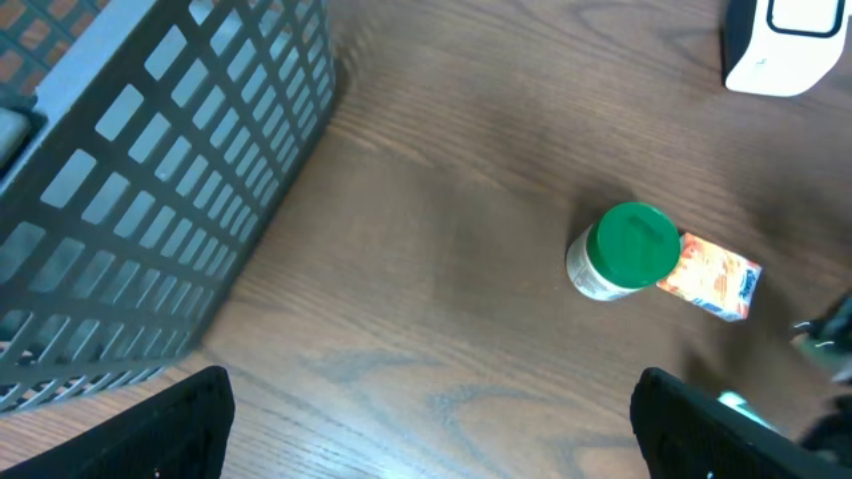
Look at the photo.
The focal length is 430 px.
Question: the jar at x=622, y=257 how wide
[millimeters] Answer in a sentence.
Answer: For the jar at x=622, y=257, the width is 61 mm.

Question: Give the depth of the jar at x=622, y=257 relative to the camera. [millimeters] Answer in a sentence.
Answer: The jar at x=622, y=257 has a depth from the camera of 330 mm.

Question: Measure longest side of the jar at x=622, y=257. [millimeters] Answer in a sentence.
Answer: The physical length of the jar at x=622, y=257 comes to roughly 97 mm.

